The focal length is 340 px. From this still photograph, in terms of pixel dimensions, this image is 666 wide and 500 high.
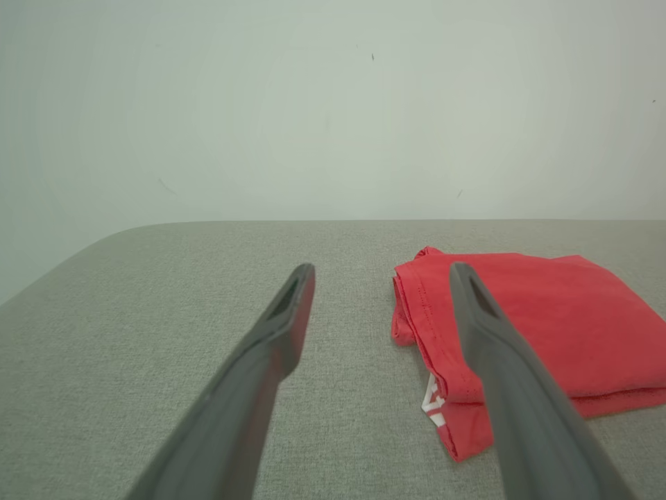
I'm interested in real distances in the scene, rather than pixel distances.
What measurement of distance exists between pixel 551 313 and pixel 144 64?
0.718 m

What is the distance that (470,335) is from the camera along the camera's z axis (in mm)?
83

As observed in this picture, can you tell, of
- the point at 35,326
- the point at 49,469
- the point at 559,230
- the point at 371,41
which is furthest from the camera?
the point at 371,41

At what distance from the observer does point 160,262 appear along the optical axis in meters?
0.424

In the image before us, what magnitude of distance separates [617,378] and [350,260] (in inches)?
10.51

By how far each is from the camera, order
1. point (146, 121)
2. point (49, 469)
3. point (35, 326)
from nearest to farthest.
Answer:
point (49, 469), point (35, 326), point (146, 121)

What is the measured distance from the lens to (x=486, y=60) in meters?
0.570

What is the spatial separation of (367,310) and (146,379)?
0.595 feet

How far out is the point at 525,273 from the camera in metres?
0.281

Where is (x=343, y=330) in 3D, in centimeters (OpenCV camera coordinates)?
(1.0, 6.9, 28.7)

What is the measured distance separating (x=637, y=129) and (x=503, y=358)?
0.815 metres

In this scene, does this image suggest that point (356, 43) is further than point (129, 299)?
Yes

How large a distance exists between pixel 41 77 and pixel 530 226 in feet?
2.834

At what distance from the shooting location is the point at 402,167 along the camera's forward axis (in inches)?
25.76

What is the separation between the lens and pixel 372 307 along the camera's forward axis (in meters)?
0.310

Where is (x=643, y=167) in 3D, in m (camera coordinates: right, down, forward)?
(0.648, -0.176, 0.615)

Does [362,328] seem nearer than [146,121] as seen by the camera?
Yes

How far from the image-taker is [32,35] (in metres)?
0.609

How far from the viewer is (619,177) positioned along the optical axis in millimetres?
627

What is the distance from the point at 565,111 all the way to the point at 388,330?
602 mm

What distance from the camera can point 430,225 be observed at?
1.590ft

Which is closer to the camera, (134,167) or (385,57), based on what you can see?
(385,57)

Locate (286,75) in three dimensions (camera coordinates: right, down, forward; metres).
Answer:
(-0.078, -0.303, 0.608)
